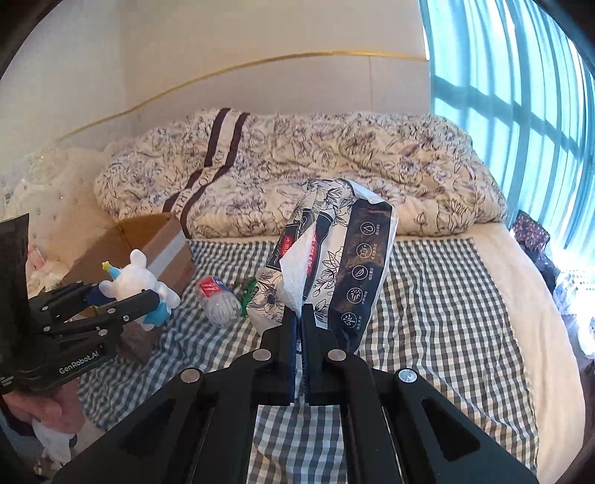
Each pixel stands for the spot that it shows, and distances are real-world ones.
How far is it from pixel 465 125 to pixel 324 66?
2.891ft

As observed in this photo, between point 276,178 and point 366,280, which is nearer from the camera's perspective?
point 366,280

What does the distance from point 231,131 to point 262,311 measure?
92.6cm

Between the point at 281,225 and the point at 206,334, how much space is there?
1.031 ft

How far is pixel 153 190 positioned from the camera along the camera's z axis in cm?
80.0

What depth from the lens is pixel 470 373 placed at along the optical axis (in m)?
0.23

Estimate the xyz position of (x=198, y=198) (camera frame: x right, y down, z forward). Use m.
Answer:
(-0.321, -0.168, 0.684)

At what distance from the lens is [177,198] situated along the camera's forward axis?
691 millimetres

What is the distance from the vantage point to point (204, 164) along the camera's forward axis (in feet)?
2.67

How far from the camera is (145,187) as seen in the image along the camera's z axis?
30.72 inches

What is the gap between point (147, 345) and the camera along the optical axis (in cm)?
31.3

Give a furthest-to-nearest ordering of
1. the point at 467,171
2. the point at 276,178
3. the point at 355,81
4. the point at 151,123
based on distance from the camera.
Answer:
the point at 151,123 → the point at 355,81 → the point at 276,178 → the point at 467,171

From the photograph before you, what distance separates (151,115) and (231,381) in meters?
1.87

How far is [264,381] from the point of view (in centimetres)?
7.3

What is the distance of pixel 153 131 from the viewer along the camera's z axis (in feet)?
2.77

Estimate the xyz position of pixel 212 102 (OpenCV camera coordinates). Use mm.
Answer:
(-518, -900, 1124)

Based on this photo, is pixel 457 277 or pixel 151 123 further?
pixel 151 123

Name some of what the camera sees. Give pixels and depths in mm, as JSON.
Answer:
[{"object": "cardboard box", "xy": [163, 242], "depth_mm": 386}, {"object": "floral tissue pack", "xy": [334, 260], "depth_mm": 144}]
